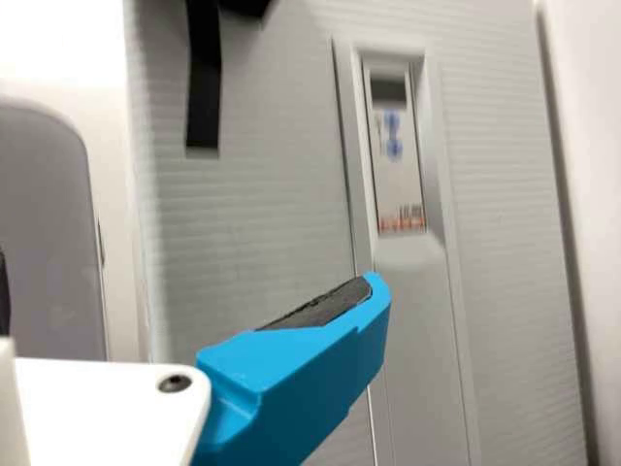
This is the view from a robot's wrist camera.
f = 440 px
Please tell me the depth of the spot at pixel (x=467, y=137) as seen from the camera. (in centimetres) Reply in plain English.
Along the camera's viewing axis, the spot at pixel (x=467, y=137) is 28.1 cm out.
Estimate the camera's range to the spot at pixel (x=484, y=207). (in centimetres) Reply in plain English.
From where the picture was taken, the spot at pixel (x=484, y=207) is about 28.1 cm away.
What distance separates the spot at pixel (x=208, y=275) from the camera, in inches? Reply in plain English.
The spot at pixel (x=208, y=275) is at a depth of 8.9 in.
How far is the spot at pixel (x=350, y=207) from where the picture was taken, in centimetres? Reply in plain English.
The spot at pixel (x=350, y=207) is at a depth of 25.3 cm.
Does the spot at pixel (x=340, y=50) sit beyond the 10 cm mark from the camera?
yes
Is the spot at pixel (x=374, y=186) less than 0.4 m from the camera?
yes
